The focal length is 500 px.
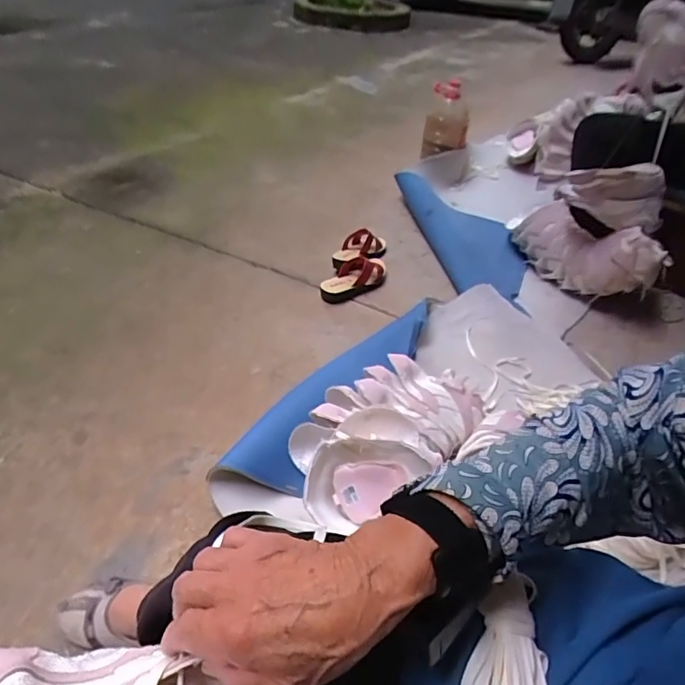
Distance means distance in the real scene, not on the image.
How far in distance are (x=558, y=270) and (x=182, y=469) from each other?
114.8cm

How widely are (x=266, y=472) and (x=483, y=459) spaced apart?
2.019ft

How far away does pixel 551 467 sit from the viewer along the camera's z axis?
306 mm

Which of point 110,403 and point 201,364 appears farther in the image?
point 201,364

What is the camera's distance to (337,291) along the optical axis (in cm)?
136.5

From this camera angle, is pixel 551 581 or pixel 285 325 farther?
pixel 285 325

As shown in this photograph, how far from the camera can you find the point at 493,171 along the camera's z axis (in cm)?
215.3

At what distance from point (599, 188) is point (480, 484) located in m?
1.17

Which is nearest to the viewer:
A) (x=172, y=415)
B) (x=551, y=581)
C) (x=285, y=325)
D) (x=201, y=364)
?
(x=551, y=581)

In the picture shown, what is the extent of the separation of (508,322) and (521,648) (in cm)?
104.8

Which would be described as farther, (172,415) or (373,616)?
(172,415)

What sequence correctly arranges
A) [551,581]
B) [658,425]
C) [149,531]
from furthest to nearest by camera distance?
1. [149,531]
2. [551,581]
3. [658,425]

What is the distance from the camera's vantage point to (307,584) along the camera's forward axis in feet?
0.89

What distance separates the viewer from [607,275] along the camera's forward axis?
1.35 m

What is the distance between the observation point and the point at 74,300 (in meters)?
1.31

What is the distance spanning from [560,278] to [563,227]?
14.7 cm

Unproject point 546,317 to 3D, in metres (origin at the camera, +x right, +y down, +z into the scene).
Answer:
(0.544, -0.066, 1.348)

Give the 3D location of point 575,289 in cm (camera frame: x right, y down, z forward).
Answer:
(66.2, -15.2, 143.4)

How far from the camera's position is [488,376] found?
1.13 meters

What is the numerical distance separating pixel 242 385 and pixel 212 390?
64 millimetres

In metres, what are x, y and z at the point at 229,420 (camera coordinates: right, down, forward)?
(-0.224, 0.155, 1.001)

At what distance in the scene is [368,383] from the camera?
860 mm

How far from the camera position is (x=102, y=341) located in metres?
1.20
